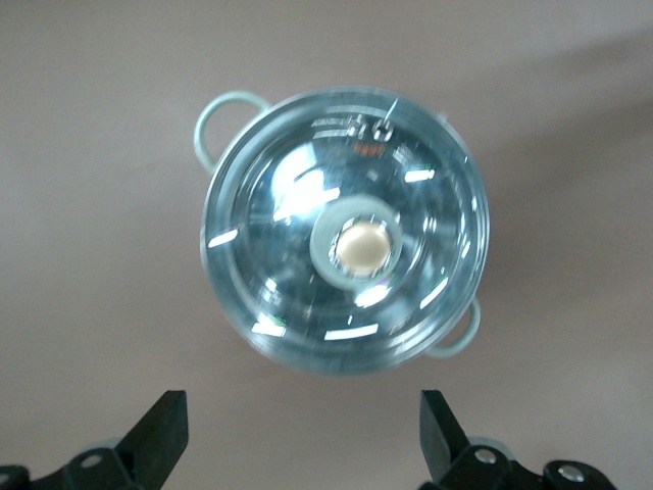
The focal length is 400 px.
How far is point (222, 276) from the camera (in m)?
0.332
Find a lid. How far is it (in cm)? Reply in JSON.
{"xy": [345, 230], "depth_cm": 28.2}
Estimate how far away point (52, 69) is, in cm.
40.1
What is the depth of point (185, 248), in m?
0.446
